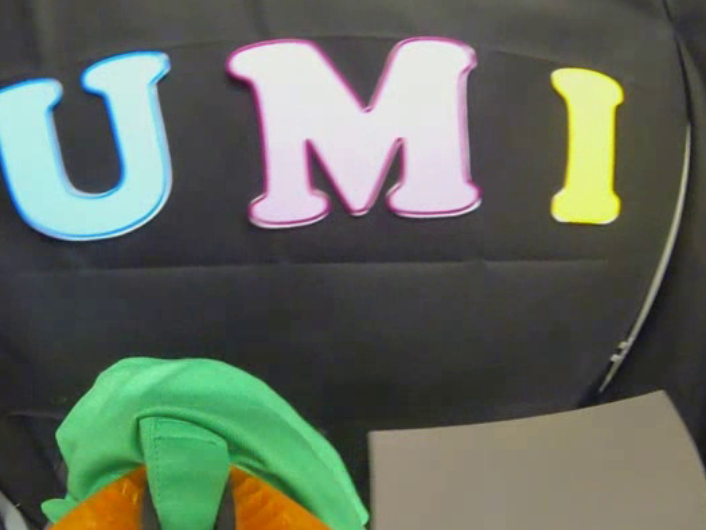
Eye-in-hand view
The estimated depth of the green garment seen at [205, 428] from the camera is 13.2 centimetres.
The estimated depth of the black cloth wall seen at [264, 306] from the camera is 70.4 centimetres.
The estimated depth of the spot at pixel [526, 301] from the camera is 77.0 centimetres.
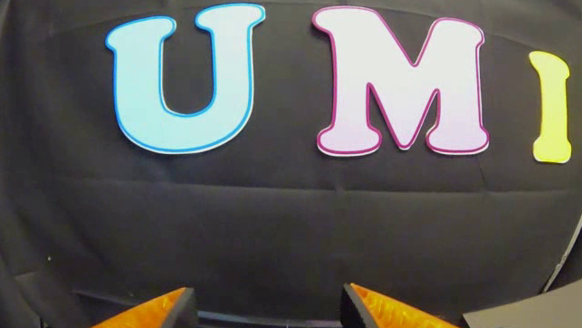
The estimated depth of the spot at pixel [249, 154] from the camera is 51.9 centimetres.
The estimated depth of the spot at pixel [339, 220] from the camera is 53.4 centimetres.
The estimated depth of the spot at pixel [57, 105] from the camera is 50.6 centimetres.
